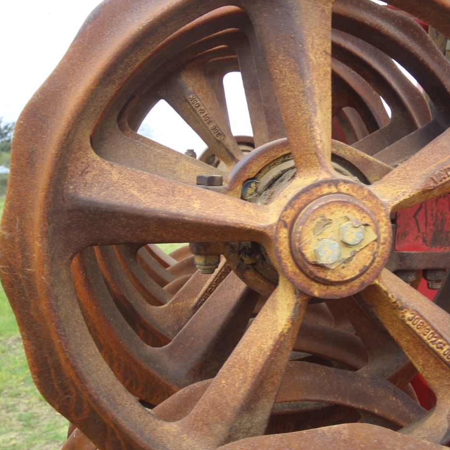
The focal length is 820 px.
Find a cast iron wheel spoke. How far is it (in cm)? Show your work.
Location: (151, 209)
Endpoints: (63, 194), (271, 224)
Size in the image = sqrt((271 - 63)**2 + (224 - 194)**2) = 210 px
Actual size ~ 18.8 cm
Distance = focal length * actual size / size in the image = 820 * 18.8 / 210 = 73.4 cm
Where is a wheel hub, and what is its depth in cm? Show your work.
Location: (332, 238)
Endpoints: (303, 291), (363, 185)
Size in the image = sqrt((363 - 303)**2 + (291 - 185)**2) = 122 px
Actual size ~ 11.0 cm
Distance = focal length * actual size / size in the image = 820 * 11.0 / 122 = 73.9 cm
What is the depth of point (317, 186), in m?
0.742
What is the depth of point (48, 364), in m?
0.694
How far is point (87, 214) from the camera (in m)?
0.717
